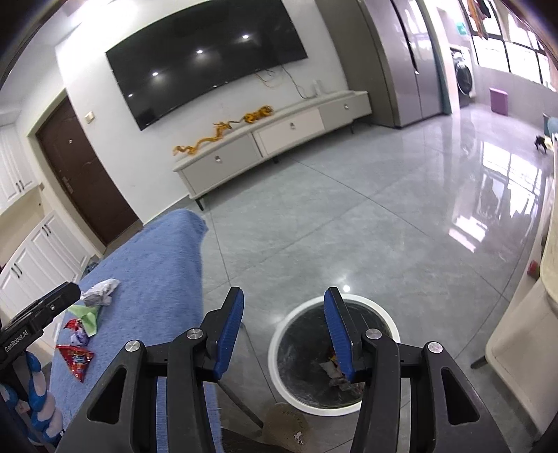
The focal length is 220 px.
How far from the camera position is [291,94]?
5.319 ft

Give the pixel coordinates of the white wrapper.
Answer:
(99, 292)

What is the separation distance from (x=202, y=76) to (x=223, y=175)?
33.27 inches

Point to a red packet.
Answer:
[77, 359]

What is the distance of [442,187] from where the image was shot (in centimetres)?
86.4

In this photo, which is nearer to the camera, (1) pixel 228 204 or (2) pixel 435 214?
(2) pixel 435 214

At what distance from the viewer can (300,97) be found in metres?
1.662

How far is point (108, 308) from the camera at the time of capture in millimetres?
312

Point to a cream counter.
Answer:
(523, 335)

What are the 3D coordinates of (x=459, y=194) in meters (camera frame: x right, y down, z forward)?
(0.875, -0.214, 0.786)

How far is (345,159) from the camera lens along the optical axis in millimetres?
1399

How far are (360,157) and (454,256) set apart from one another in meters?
0.991

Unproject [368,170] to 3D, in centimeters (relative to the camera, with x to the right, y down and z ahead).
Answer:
(51.9, -40.6, 119.6)

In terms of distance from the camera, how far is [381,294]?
2.072 ft

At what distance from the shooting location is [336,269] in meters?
0.776

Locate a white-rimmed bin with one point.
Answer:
[335,355]

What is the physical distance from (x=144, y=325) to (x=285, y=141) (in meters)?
1.605

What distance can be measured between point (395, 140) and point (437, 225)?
39.97 inches

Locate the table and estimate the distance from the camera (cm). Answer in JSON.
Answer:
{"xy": [157, 265], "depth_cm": 34.8}

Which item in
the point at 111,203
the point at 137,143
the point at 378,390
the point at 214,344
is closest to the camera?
the point at 378,390

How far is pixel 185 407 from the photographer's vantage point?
41mm

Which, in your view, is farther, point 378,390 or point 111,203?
point 111,203
